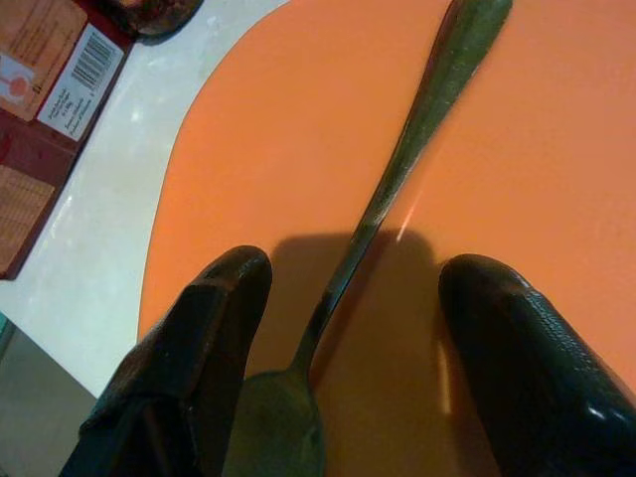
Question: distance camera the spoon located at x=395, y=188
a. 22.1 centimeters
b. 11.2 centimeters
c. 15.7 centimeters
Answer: b

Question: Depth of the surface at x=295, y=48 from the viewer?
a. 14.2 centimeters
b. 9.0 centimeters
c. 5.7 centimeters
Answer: a

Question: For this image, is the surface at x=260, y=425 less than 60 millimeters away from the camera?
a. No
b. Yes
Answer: a

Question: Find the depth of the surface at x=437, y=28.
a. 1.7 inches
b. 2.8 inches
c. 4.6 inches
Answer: c

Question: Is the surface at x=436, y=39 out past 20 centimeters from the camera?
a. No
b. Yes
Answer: a

